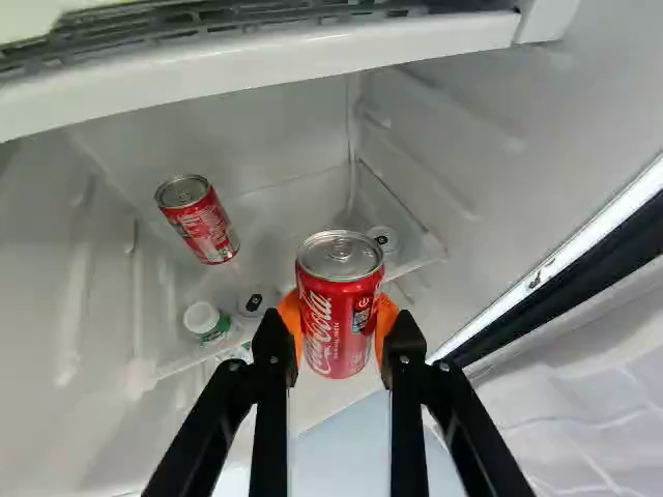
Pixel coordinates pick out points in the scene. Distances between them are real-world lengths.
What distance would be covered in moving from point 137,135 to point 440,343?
0.567m

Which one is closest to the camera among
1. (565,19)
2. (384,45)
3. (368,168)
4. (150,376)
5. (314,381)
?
(384,45)

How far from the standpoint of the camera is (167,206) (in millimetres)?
249

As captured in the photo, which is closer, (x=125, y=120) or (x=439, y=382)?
(x=439, y=382)

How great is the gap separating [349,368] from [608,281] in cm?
21.7

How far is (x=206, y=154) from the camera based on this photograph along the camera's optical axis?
0.364 meters

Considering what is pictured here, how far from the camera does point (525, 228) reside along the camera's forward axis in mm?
233

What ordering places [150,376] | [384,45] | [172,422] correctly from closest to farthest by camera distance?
1. [384,45]
2. [150,376]
3. [172,422]

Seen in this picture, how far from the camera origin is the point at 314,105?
1.264 feet

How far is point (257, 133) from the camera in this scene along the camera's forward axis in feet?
1.235

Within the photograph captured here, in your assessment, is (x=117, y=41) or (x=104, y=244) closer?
(x=117, y=41)

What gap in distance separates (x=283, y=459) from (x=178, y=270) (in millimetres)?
462

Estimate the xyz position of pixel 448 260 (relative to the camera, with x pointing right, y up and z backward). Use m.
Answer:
(0.149, 0.000, -0.351)

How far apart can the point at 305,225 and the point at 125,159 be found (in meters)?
0.299

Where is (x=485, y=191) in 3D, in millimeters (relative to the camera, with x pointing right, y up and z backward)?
(147, 72, -256)

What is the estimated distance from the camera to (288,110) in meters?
0.375

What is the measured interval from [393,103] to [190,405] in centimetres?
49.8

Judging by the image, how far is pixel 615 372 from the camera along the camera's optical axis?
15.9 cm

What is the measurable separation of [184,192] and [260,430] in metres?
0.254

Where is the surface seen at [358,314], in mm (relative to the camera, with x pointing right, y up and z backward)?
(9, -31, -142)

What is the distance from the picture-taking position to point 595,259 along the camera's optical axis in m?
0.198

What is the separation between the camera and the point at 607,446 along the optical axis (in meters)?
0.190

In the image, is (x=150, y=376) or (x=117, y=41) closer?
(x=117, y=41)
